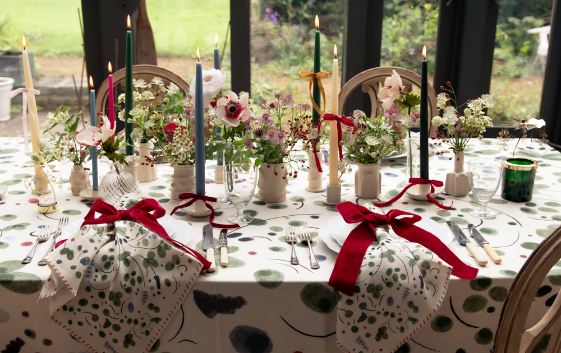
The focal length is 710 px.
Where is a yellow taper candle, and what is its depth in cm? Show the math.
Position in the image: (32, 108)
Endpoints: (23, 36), (39, 174)
Apparent size = √((39 - 23)² + (174 - 36)²) = 139 px
Actual size ≈ 33.1 cm
Distance = focal length · actual size / apparent size = 710 · 33.1 / 139 = 169.1 cm
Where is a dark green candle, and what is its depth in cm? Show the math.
Position in the image: (128, 90)
Endpoints: (128, 155), (129, 16)
Apparent size = √((129 - 128)² + (155 - 16)²) = 139 px
Actual size ≈ 32.2 cm
Distance = focal length · actual size / apparent size = 710 · 32.2 / 139 = 164.5 cm
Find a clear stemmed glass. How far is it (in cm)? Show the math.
Position in the image: (240, 188)
Endpoints: (239, 163), (240, 222)
Apparent size = √((240 - 239)² + (222 - 163)²) = 59 px
Actual size ≈ 12.2 cm
Distance = focal length · actual size / apparent size = 710 · 12.2 / 59 = 146.8 cm
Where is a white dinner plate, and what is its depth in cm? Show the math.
Position in the image: (344, 229)
Endpoints: (320, 232), (446, 230)
Apparent size = √((446 - 320)² + (232 - 230)²) = 126 px
Actual size ≈ 25.0 cm
Distance = focal length · actual size / apparent size = 710 · 25.0 / 126 = 140.9 cm
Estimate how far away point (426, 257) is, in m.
1.276
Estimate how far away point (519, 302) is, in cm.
113.9
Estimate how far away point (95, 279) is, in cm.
126.5
